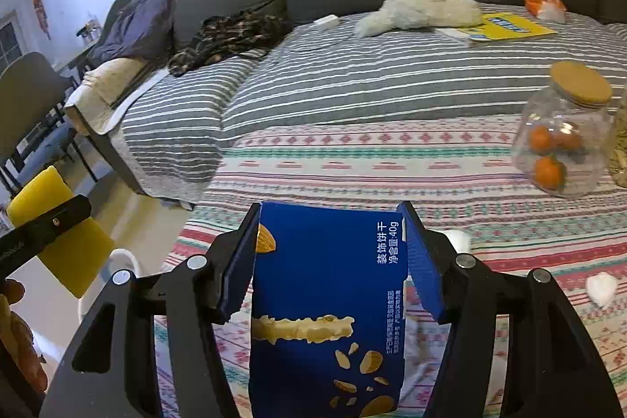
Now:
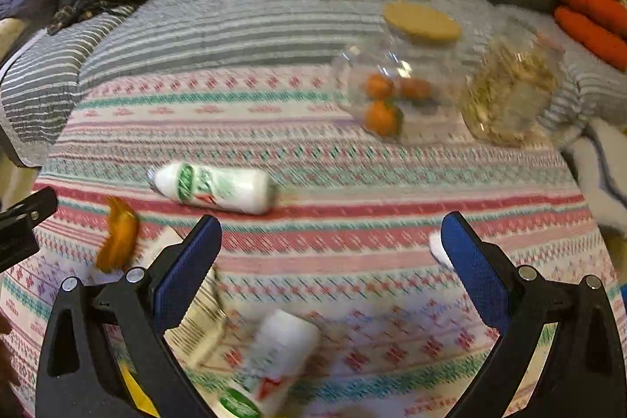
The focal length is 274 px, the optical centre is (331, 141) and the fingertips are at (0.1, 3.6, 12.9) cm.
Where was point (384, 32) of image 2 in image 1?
[550, 91]
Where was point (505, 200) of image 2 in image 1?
out of view
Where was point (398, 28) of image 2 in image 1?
[566, 91]
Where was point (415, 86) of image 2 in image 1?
[572, 139]
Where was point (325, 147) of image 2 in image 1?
[505, 203]
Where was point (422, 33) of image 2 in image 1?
[586, 96]
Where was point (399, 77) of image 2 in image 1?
[560, 132]
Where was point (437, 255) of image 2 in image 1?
[590, 296]
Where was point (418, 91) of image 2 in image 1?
[574, 143]
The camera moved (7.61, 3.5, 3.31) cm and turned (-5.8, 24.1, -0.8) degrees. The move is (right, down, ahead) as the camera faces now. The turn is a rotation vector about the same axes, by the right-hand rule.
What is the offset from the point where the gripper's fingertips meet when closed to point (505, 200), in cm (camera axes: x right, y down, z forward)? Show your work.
In image 1: out of view, so can't triangulate
Depth by eye ≈ 24.5 cm
Right of the camera ≈ 18.6 cm
Down from the camera ≈ 6.3 cm
Offset = (right, down, depth) − fingertips = (18.6, 6.3, 24.5) − (0.1, 3.6, 12.9) = (18.5, 2.7, 11.6) cm
Is that point where the fingertips would close? no
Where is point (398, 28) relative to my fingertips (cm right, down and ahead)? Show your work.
In image 1: (566, 91)
Lens distortion: large, but it has little effect on this depth
Without the rotation = (566, 91) rotated by (5.8, -24.1, 0.8) degrees = (415, 77)
Disparity in y = 77 − 28 = 49 px
Pixels from centre = 77 − 141 = -64 px
Depth = (focal length × move down − pixels from centre × move ahead) / disparity = (274 × 3.5 − (-64) × 3.31) / 49 = (959 − (-211.84)) / 49 = 1170.84 / 49 = 23.9 cm
Right of the camera ≈ 6.4 cm
Down from the camera ≈ -10.8 cm
Offset = (right, down, depth) − fingertips = (6.4, -10.8, 23.9) − (0.1, 3.6, 12.9) = (6.3, -14.4, 11.0) cm
Is that point where the fingertips would close? no
